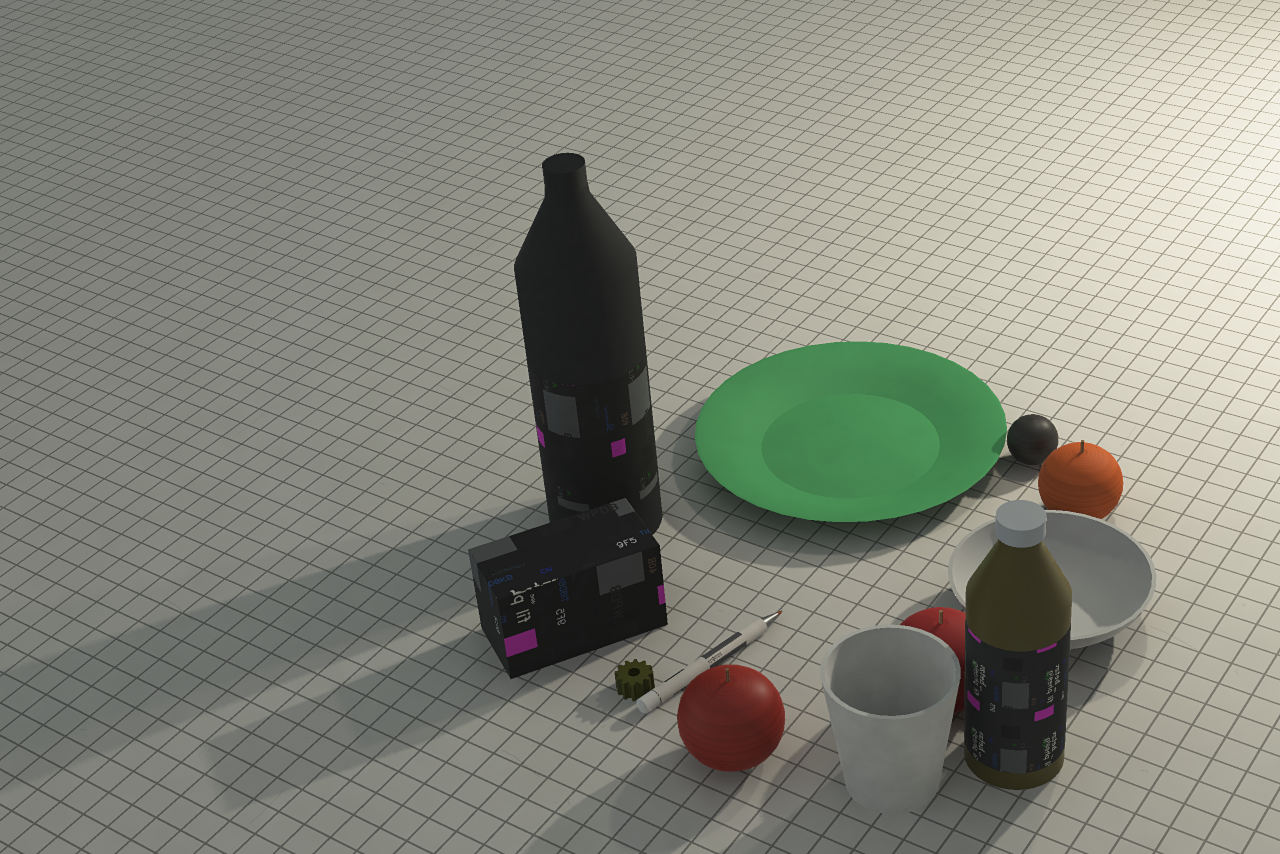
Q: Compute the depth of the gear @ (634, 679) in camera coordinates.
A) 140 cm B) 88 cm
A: A) 140 cm
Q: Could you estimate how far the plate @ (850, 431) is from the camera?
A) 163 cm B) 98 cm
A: A) 163 cm
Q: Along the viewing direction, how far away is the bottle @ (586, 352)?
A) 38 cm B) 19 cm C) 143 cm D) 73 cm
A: C) 143 cm
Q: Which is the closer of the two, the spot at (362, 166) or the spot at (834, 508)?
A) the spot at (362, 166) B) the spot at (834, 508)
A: B) the spot at (834, 508)
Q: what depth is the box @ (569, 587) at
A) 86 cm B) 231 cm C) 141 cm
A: C) 141 cm
